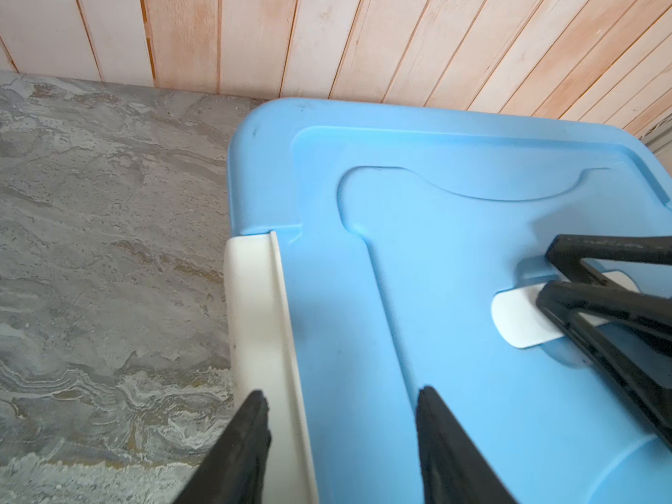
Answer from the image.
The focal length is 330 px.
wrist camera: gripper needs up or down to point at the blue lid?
Up.
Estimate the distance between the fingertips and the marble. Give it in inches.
Approx. 9.7 inches.
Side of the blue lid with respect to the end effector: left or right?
Right.
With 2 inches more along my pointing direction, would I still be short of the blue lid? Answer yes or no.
Yes.
